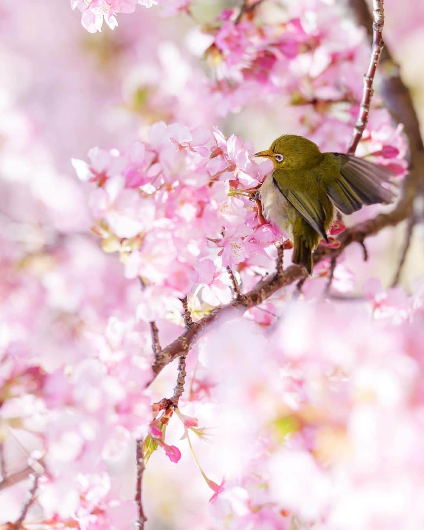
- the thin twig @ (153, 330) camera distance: 53.2 centimeters
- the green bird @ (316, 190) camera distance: 64.4 centimeters
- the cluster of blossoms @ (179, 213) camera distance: 51.5 centimeters
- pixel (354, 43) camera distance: 82.4 centimeters
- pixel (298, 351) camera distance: 48.3 centimeters
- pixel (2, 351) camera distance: 53.2 centimeters
